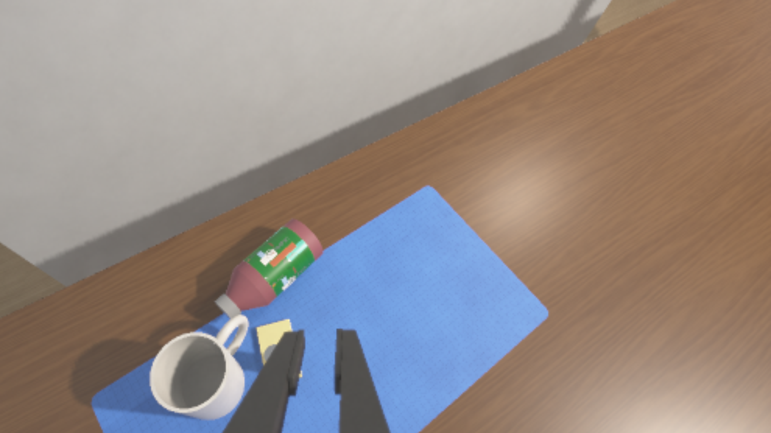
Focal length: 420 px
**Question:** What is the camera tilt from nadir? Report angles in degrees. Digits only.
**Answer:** 30

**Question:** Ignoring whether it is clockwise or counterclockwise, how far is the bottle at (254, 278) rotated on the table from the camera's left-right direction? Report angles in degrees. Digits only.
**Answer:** 50

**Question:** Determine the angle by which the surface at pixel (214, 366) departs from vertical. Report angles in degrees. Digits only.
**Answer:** 90

